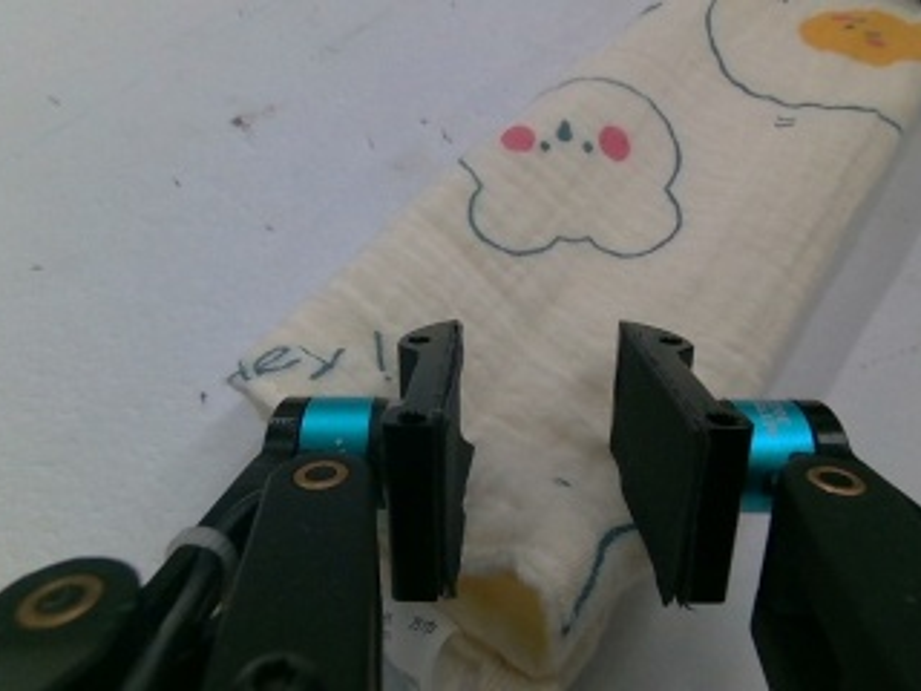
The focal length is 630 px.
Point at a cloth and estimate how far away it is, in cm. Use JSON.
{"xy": [654, 205], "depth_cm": 13.5}
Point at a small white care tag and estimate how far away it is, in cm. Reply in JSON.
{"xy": [421, 626], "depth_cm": 8.5}
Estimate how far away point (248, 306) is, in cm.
14.4
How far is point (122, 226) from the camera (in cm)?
15.7
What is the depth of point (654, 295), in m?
0.120
